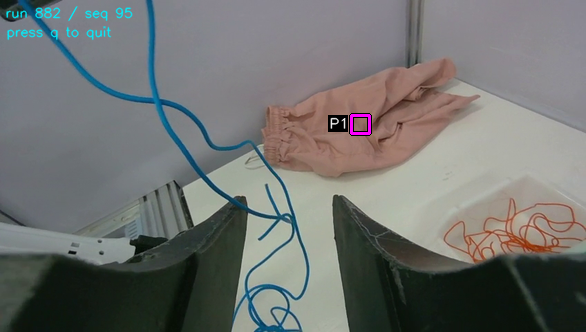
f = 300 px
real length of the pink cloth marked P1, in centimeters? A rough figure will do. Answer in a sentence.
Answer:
I make the pink cloth marked P1 about 45 cm.
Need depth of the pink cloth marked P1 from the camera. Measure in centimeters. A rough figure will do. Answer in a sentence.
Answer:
It's roughly 62 cm from the lens.
